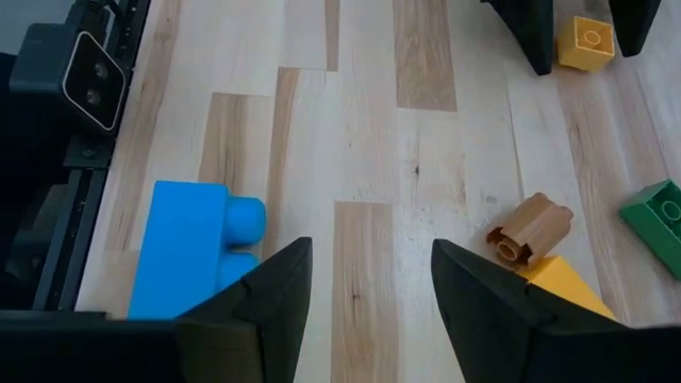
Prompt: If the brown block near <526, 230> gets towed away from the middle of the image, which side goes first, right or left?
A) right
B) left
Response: A)

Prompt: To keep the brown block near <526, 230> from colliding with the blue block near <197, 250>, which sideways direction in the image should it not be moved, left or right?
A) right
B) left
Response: B)

